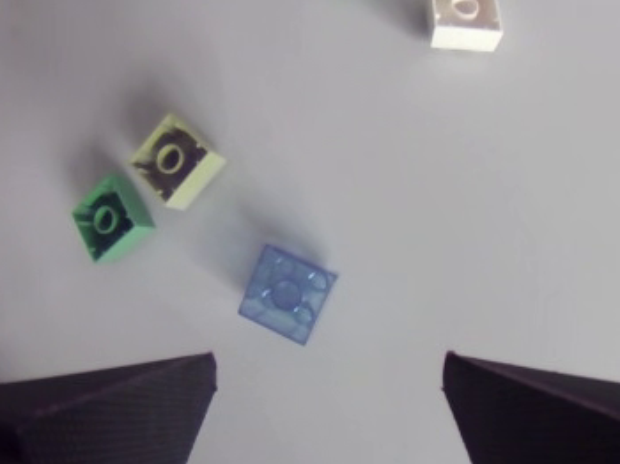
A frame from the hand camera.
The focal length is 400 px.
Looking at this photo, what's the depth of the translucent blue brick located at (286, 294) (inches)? 6.3 in
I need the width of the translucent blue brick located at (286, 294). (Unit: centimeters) 3.1 cm
